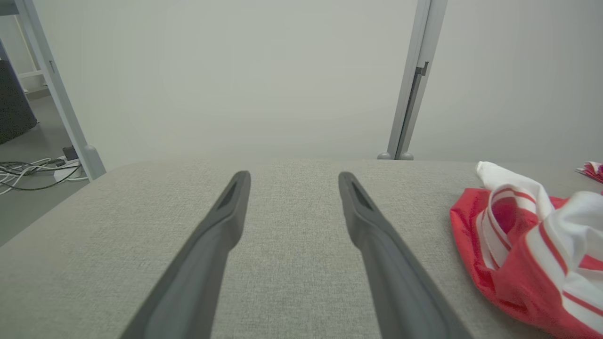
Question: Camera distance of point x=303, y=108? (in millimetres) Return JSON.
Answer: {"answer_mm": 647}

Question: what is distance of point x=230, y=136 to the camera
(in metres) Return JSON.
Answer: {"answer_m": 0.699}

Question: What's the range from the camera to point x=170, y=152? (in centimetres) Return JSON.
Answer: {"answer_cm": 73.4}

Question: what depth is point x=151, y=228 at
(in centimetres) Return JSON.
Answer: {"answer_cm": 25.4}

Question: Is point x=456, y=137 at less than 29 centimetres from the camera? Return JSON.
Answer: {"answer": false}

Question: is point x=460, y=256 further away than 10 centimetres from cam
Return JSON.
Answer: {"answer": true}

